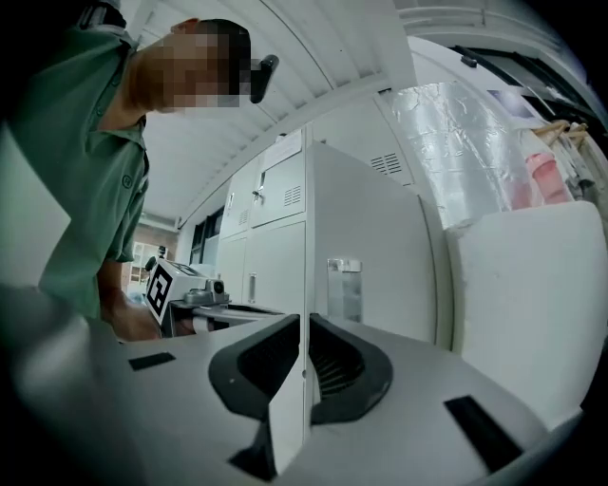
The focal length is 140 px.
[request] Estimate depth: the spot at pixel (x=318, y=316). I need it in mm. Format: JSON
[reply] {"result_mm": 101}
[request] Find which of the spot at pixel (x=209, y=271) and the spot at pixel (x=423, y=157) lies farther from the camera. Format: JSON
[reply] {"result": "spot at pixel (x=209, y=271)"}
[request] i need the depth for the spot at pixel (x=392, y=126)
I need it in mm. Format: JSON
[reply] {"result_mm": 302}
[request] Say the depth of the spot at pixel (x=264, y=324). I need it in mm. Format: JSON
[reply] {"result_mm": 90}
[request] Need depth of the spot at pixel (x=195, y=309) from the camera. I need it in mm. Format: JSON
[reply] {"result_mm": 135}
